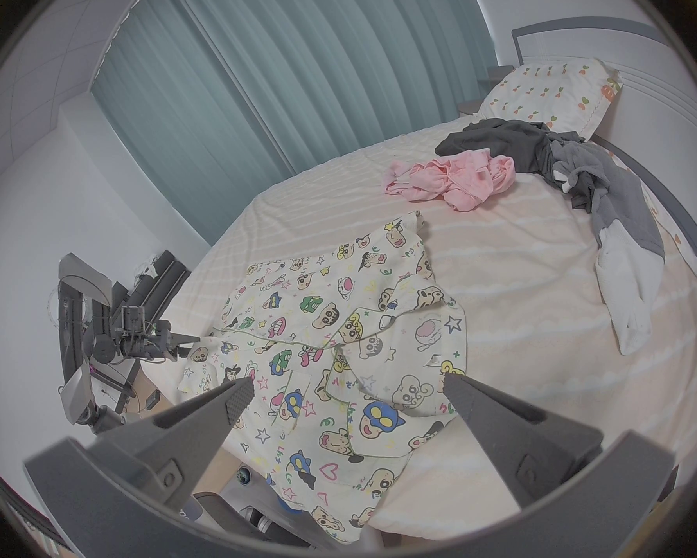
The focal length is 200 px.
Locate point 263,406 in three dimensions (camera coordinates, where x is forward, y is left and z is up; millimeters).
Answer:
(290, 143, -214)

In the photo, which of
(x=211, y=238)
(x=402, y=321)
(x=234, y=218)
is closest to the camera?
(x=402, y=321)

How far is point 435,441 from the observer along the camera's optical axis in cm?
17.6

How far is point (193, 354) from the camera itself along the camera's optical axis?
17.26 inches

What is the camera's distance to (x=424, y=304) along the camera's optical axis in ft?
0.884

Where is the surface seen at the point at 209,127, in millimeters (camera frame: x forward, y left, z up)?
(1218, 1152, 1266)

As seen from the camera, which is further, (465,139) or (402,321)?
(465,139)

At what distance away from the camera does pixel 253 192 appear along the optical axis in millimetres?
1703

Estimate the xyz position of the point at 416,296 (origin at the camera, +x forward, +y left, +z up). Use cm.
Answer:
(28.6, -9.9, -2.6)

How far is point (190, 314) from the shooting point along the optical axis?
2.119 ft

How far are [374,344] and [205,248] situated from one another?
2.749m

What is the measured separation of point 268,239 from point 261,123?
46.92 inches

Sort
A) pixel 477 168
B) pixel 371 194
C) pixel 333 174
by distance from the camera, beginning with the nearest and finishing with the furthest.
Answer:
1. pixel 477 168
2. pixel 371 194
3. pixel 333 174

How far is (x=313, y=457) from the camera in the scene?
8.24 inches

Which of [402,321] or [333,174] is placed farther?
[333,174]

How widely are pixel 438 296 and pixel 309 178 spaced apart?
1.107 m

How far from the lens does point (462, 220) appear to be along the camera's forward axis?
0.376 meters

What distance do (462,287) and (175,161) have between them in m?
2.513

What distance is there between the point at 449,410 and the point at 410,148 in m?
0.938

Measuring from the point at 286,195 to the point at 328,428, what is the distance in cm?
112.4

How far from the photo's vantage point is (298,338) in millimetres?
345

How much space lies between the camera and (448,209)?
415 millimetres

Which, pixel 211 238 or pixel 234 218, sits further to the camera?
pixel 211 238
